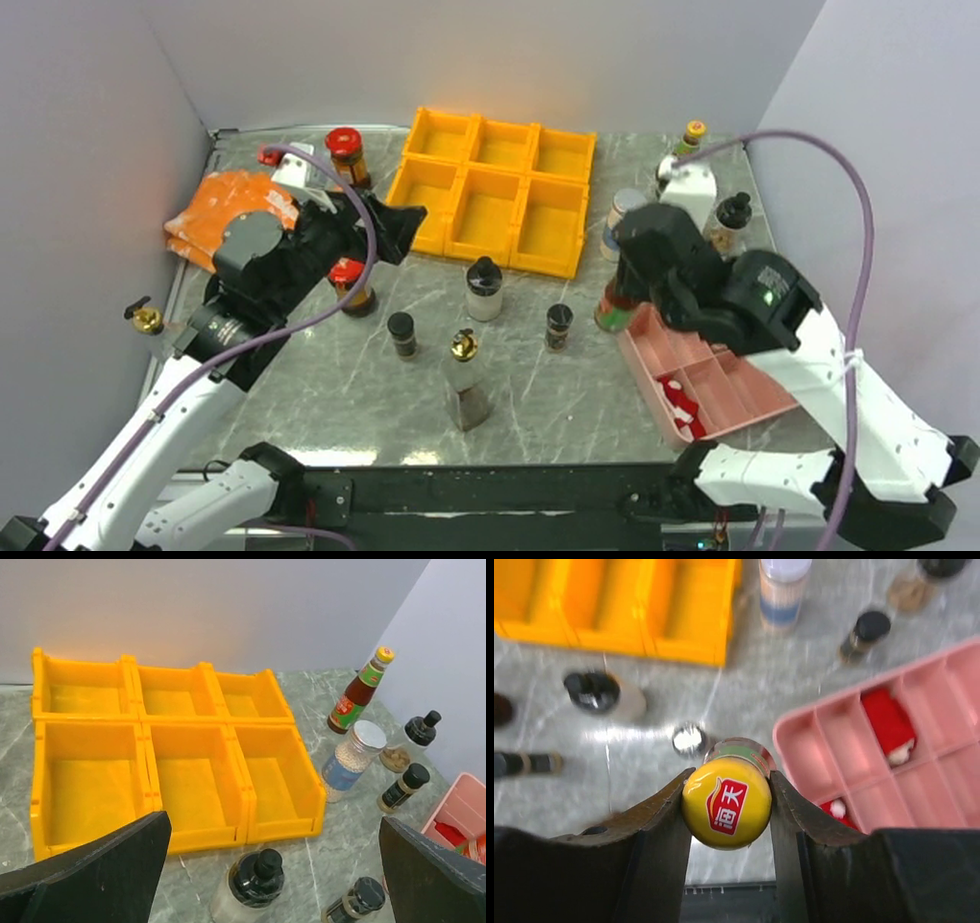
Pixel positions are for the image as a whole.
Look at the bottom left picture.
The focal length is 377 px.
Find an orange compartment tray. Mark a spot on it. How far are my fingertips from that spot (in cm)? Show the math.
Where the fingertips would meet: at (273, 823), depth ≈ 14.9 cm
Orange compartment tray: at (283, 826), depth ≈ 53.2 cm
Forward = object depth - fingertip depth = 53.2 - 14.9 = 38.3 cm
Right of the fingertips ≈ -0.2 cm
Down from the fingertips ≈ 5.0 cm
Distance = √(forward² + right² + down²) = √(38.3² + (-0.2)² + 5.0²) = 38.6 cm
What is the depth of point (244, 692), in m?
0.726
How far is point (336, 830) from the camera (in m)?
0.622
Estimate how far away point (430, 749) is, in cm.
87.6
